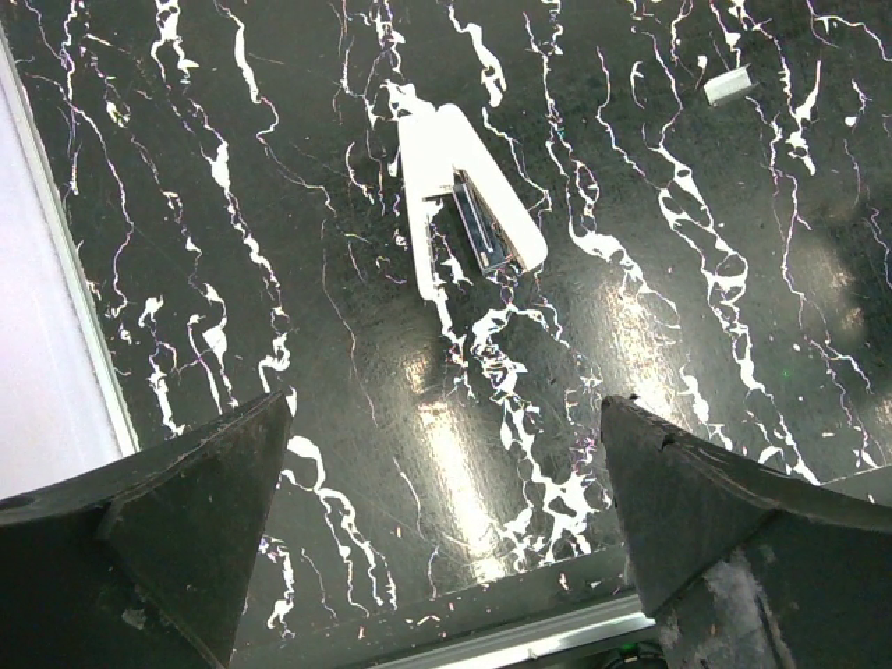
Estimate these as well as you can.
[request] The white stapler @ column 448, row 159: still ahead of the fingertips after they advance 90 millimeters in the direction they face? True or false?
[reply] true
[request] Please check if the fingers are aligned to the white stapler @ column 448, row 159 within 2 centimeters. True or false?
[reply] false
